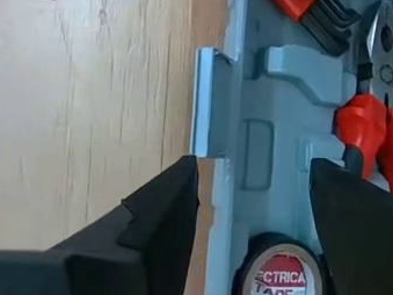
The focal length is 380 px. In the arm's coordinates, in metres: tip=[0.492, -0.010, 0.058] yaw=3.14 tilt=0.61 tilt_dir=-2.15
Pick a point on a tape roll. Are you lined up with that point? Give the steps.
Tape roll: at (283, 273)
Spot straight below the gripper: (192, 171)
Offset right in the image ~ 0.037 m
Offset up in the image ~ -0.043 m
Image right, in the arm's axes = (cos(yaw), sin(yaw)) = (cos(3.14), sin(3.14)) = (-1.000, 0.002)
Image up, in the arm's axes = (-sin(yaw), cos(yaw)) = (-0.002, -1.000)
Move = offset right * image right + offset up * image up = 0.037 * (-1.000, 0.002) + (-0.043) * (-0.002, -1.000) = (-0.037, 0.043) m
Goal = tip + move = (0.492, -0.010) + (-0.037, 0.043) = (0.455, 0.033) m
Length of the move = sqrt((-0.037)**2 + 0.043**2) = 0.057 m
Lined up (within 0.02 m)? 0.057 >= 0.02, so no
